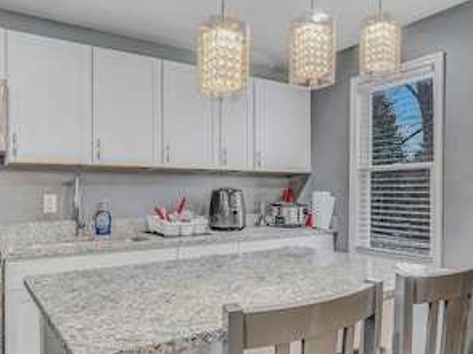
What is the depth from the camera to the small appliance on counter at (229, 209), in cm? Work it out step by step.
Edges: (226, 187), (226, 231)
Real size across the view ≈ 35.0 cm
Size in the image = 231 - 187 = 44 px
Focal length ≈ 450 px
Depth = focal length * real size / size in the image = 450 * 35.0 / 44 = 358.0 cm
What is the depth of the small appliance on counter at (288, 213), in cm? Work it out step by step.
Edges: (267, 211), (309, 213)
Real size across the view ≈ 37.2 cm
Size in the image = sqrt((309 - 267)^2 + (213 - 211)^2) = 42 px
Depth = focal length * real size / size in the image = 450 * 37.2 / 42 = 398.6 cm
